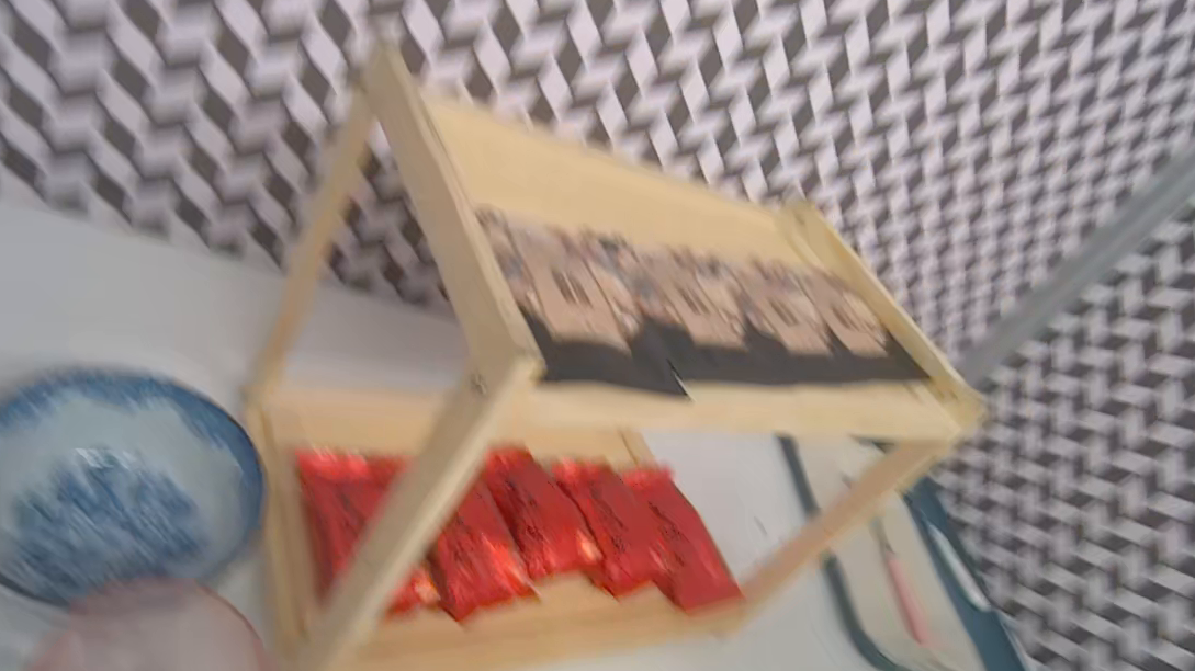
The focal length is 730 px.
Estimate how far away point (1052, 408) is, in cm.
81.0
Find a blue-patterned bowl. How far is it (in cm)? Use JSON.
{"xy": [108, 481], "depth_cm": 35.4}
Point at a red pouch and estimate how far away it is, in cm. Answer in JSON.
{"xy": [700, 582], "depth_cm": 48.8}
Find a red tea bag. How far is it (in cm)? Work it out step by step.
Pixel: (620, 518)
Edges: (594, 464), (638, 586)
Size in the image = sqrt((638 - 594)^2 + (586 - 464)^2) = 130 px
Actual size: about 8.2 cm
Depth = focal length * actual size / size in the image = 730 * 8.2 / 130 = 46.0 cm
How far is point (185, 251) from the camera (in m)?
0.515
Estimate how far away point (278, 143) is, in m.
0.520
